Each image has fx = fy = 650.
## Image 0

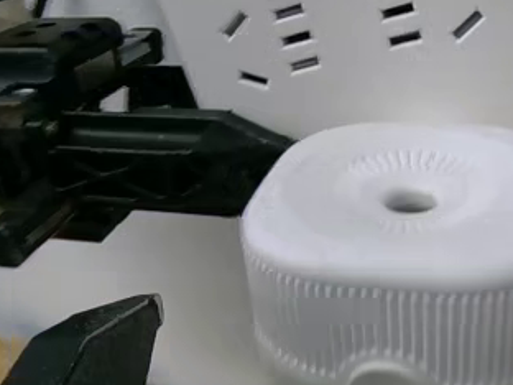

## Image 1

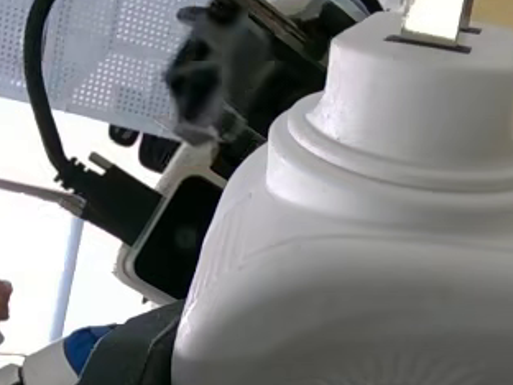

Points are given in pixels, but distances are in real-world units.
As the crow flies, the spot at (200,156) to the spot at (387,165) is 14.6 cm.
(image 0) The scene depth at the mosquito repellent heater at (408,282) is 8.7 cm.
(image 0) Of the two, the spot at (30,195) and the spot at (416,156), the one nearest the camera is the spot at (416,156).
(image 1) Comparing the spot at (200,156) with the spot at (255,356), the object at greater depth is the spot at (200,156).
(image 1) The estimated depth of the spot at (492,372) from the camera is 6.9 cm.
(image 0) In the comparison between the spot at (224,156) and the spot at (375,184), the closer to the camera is the spot at (375,184).
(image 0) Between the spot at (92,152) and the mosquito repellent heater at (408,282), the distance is 10.0 cm.
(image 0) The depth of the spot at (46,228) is 16.8 cm.
